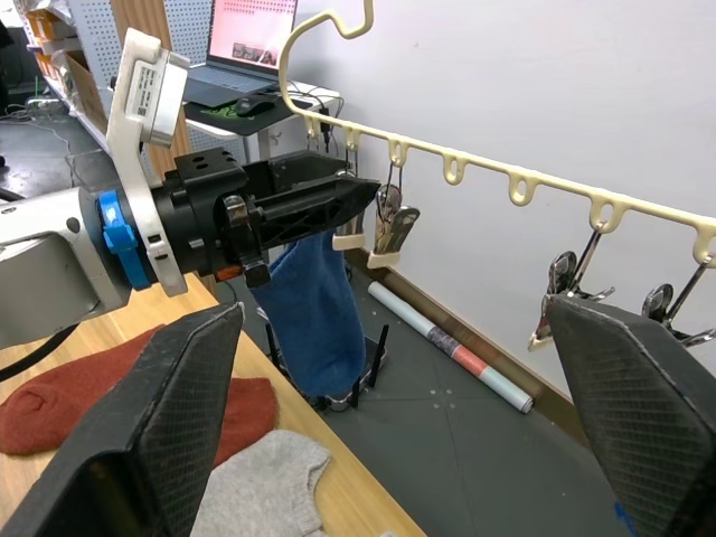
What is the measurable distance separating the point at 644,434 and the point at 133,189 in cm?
19.8

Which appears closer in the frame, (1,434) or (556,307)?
(556,307)

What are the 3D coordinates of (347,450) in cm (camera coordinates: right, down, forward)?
(-1.0, 15.6, 36.6)

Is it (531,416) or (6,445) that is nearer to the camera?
(6,445)

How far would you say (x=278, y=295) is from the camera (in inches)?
12.10

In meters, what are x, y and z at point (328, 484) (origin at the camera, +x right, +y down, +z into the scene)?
(-0.024, 0.173, 0.342)

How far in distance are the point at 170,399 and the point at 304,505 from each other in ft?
0.99

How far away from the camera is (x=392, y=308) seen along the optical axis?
142.7cm

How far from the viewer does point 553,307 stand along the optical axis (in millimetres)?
105

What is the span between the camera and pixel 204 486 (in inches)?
3.18

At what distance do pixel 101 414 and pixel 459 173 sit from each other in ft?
0.61

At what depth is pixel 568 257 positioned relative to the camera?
0.19 metres

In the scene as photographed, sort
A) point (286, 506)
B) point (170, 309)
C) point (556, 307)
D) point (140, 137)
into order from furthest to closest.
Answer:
point (170, 309)
point (286, 506)
point (140, 137)
point (556, 307)

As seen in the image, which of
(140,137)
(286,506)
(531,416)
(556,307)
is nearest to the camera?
(556,307)

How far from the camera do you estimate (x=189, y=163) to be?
8.38 inches

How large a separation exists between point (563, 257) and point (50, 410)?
15.52 inches

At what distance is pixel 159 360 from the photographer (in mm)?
72

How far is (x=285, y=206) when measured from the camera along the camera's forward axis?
0.714ft

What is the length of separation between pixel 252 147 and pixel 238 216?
2.957ft

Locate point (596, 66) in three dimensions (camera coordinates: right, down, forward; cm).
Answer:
(42.4, -35.3, 77.5)

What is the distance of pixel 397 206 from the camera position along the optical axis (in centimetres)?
24.3

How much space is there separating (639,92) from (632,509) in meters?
0.86

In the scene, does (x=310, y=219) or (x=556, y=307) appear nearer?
(x=556, y=307)
